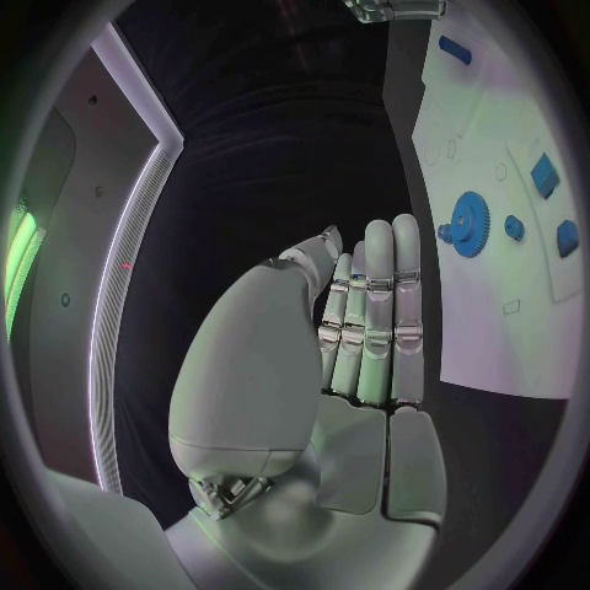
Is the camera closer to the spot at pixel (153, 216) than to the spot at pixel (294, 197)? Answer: no
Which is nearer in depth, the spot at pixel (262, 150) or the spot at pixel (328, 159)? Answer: the spot at pixel (328, 159)
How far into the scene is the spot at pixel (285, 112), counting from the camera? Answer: 83.6 cm
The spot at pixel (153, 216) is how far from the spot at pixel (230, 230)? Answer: 90.8 cm
